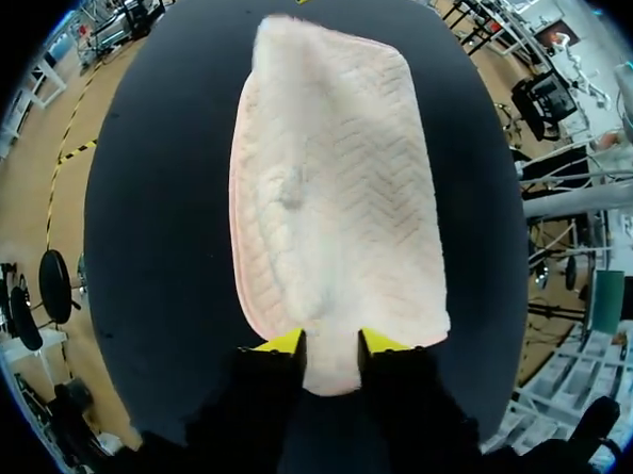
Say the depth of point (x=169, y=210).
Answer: I'd say 17.9 cm.
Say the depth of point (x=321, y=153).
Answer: I'd say 16.6 cm.
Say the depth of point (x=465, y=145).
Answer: I'd say 26.0 cm.
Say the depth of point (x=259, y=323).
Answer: I'd say 17.3 cm.
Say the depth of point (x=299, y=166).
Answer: I'd say 15.9 cm.
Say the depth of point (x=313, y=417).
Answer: I'd say 18.7 cm.
